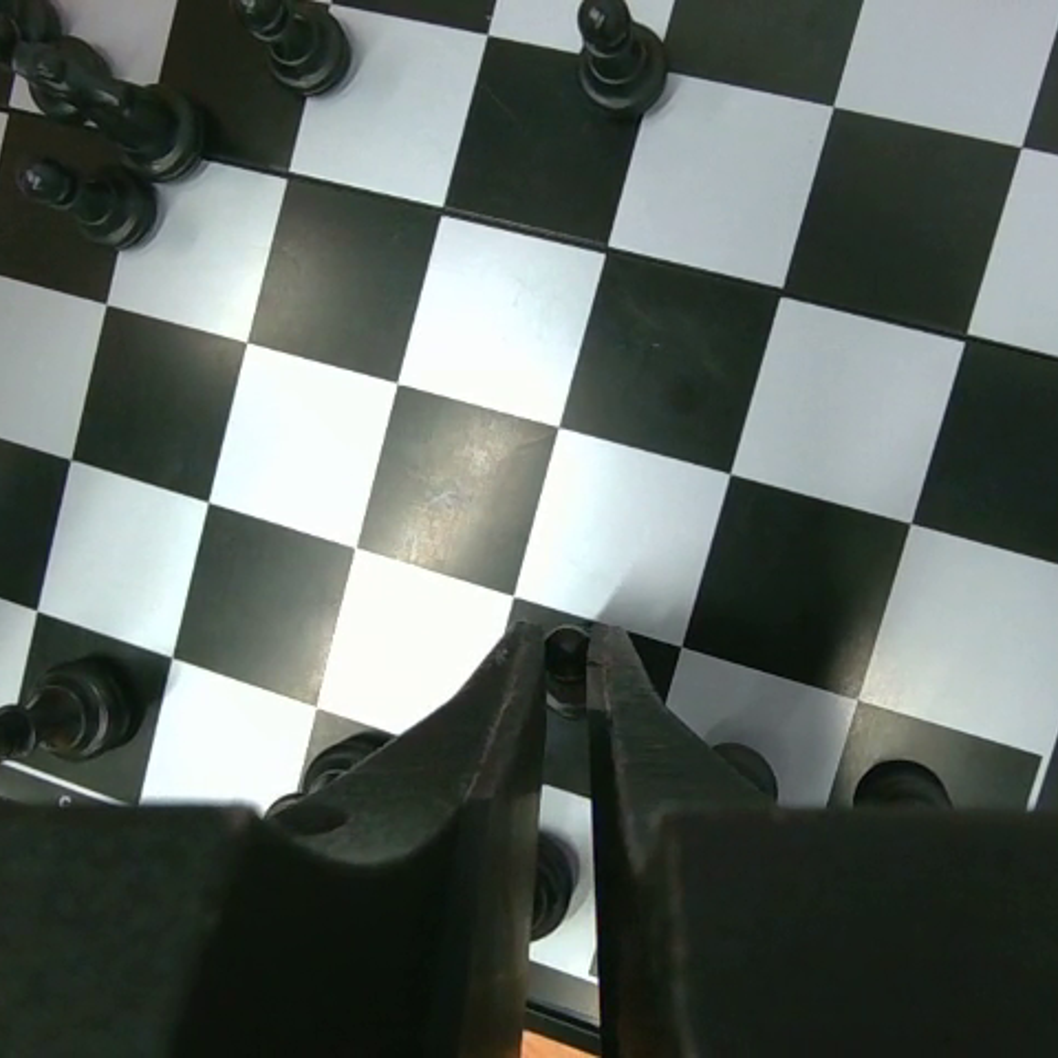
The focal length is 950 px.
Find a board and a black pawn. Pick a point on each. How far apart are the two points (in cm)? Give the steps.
Board: at (761, 375), depth ≈ 16.4 cm
Black pawn: at (624, 54), depth ≈ 15.6 cm
Difference across the image ≈ 5.7 cm
Depth difference = 16.4 − 15.6 = 0.8 cm
Straight-line distance = √(difference across the image² + depth difference²) = √(5.7² + 0.8²) = 5.8 cm
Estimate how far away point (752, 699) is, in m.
0.166
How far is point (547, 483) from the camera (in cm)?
17.1
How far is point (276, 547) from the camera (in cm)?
18.1
